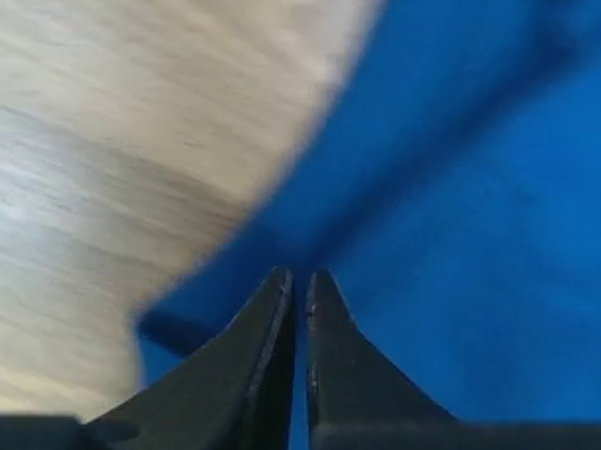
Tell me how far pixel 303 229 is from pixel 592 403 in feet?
0.274

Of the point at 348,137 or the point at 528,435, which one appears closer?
the point at 528,435

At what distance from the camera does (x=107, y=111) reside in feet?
0.490

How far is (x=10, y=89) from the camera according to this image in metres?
0.146

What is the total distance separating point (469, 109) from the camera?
0.510ft

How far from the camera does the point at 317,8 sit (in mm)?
147

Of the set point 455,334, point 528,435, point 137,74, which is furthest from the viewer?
point 455,334

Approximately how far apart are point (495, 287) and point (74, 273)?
9.0 centimetres

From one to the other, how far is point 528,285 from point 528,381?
0.025m

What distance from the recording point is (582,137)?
0.160m

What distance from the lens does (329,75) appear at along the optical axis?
152 mm

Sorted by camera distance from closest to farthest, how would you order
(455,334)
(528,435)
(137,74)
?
(528,435) → (137,74) → (455,334)

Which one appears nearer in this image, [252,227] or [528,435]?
[528,435]

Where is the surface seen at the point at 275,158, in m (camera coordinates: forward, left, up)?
(0.156, 0.005, 0.013)

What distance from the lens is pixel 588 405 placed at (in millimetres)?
183

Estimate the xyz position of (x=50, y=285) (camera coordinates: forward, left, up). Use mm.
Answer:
(160, 51, -12)

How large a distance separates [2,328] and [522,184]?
0.112 metres

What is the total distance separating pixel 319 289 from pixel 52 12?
0.070 m

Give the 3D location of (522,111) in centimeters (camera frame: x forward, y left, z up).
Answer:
(15.7, -4.6, 2.3)

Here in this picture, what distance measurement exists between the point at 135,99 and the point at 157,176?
16 millimetres

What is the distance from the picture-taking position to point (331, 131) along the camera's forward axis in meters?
0.155

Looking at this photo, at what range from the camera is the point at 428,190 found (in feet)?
0.528
